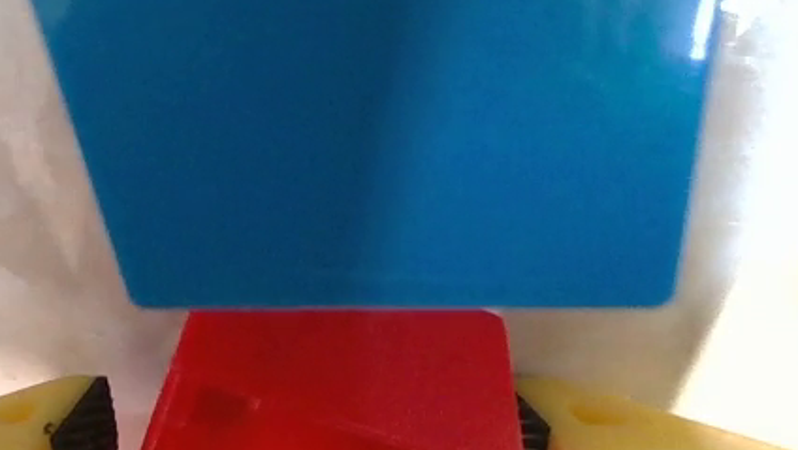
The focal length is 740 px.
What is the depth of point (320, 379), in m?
0.065
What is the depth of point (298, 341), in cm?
6.7
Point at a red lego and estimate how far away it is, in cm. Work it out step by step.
Location: (328, 400)
Edge pixels: (145, 443), (522, 443)
Span in pixels = 522 - 145 = 377 px
Actual span ≈ 3.4 cm
Distance = focal length * actual span / span in pixels = 740 * 3.4 / 377 = 6.7 cm
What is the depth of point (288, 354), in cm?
6.6
